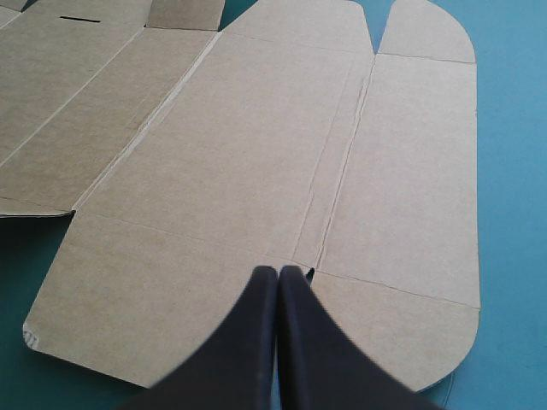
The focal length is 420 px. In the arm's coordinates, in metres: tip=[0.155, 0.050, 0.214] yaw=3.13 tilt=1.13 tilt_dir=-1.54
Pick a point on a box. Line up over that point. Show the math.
Box: at (257, 154)
Spot straight below the gripper: below the picture
Offset right in the picture: about -0.024 m
Offset up in the picture: about 0.201 m
Picture right, in the arm's axes = (cos(yaw), sin(yaw)) = (cos(3.13), sin(3.13)) = (-1.000, 0.012)
Picture up, in the arm's axes = (-sin(yaw), cos(yaw)) = (-0.012, -1.000)
Move = offset right * picture right + offset up * picture up = -0.024 * (-1.000, 0.012) + 0.201 * (-0.012, -1.000) = (0.022, -0.201) m
Target = tip + move = (0.155, 0.050) + (0.022, -0.201) = (0.177, -0.151) m
Distance to move = sqrt(0.022^2 + (-0.201)^2) = 0.202 m
Lined up already (within 0.02 m)? 0.202 >= 0.02, so no
